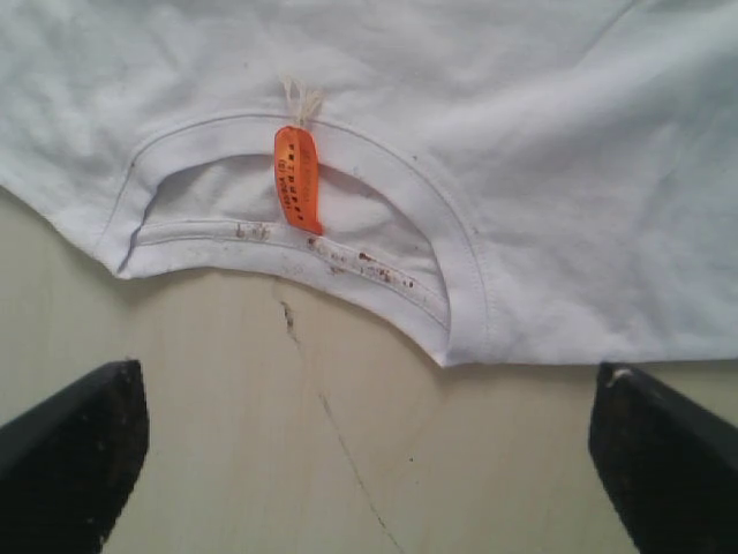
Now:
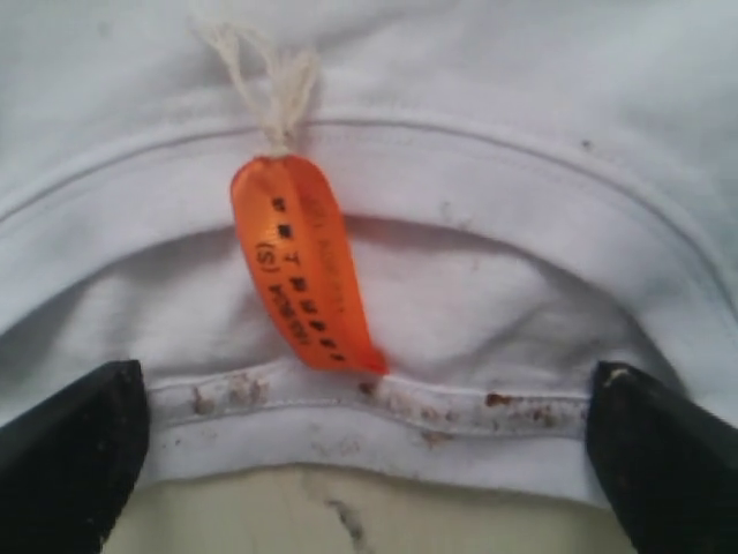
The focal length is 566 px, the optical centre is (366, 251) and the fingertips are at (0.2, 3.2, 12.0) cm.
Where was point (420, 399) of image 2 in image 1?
[332, 248]
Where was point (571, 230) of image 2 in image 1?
[403, 192]
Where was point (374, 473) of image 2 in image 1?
[306, 287]
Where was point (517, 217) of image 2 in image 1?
[382, 180]
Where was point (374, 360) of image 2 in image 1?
[316, 226]
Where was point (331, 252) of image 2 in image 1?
[309, 174]
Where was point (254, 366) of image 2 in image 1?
[265, 222]
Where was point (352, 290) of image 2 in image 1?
[314, 193]
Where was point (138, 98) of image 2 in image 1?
[250, 94]
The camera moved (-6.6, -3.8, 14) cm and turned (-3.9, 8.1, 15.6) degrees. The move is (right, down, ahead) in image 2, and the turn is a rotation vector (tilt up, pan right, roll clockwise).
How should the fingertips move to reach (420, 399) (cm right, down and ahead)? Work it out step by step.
Same point in image 1: (332, 248)
Lens distortion: small
With the camera's turn undone = (332, 248) rotated by (3.9, -8.1, -15.6) degrees = (246, 230)
Disparity in x = 246 - 420 = -174 px
Pixels from centre = 246 - 366 = -120 px
Depth = (focal length · move right - pixels from centre · move ahead) / disparity = (566 · (-6.6) - (-120) · 14) / (-174) = (-3735.6 - (-1680)) / (-174) = -2055.6 / (-174) = 11.8 cm
Right of the camera = (x - centre x) · depth / focal length = (420 - 366) · 11.8 / 566 = 1.1 cm
Down from the camera = (y - centre y) · depth / focal length = (399 - 251) · 11.8 / 566 = 3.1 cm
Offset = (right, down, depth) - fingertips = (1.1, 3.1, 11.8) - (0.2, 3.2, 12.0) = (0.9, -0.1, -0.2) cm
Between the fingers? yes
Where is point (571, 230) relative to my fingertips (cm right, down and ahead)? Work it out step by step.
Same point in image 1: (403, 192)
Lens distortion: small
With the camera's turn undone = (403, 192) rotated by (3.9, -8.1, -15.6) degrees = (301, 156)
Disparity in x = 301 - 571 = -270 px
Pixels from centre = 301 - 366 = -65 px
Depth = (focal length · move right - pixels from centre · move ahead) / disparity = (566 · (-6.6) - (-65) · 14) / (-270) = (-3735.6 - (-910)) / (-270) = -2825.6 / (-270) = 10.5 cm
Right of the camera = (x - centre x) · depth / focal length = (571 - 366) · 10.5 / 566 = 3.8 cm
Down from the camera = (y - centre y) · depth / focal length = (230 - 251) · 10.5 / 566 = -0.4 cm
Offset = (right, down, depth) - fingertips = (3.8, -0.4, 10.5) - (0.2, 3.2, 12.0) = (3.6, -3.6, -1.5) cm
Between the fingers? no
